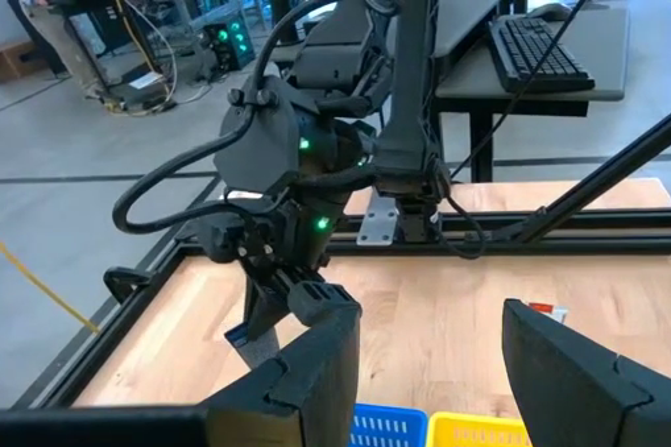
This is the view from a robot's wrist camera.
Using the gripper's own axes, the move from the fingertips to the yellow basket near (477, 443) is 62 mm right, 216 mm down and 172 mm forward.
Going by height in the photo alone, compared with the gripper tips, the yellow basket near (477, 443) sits lower.
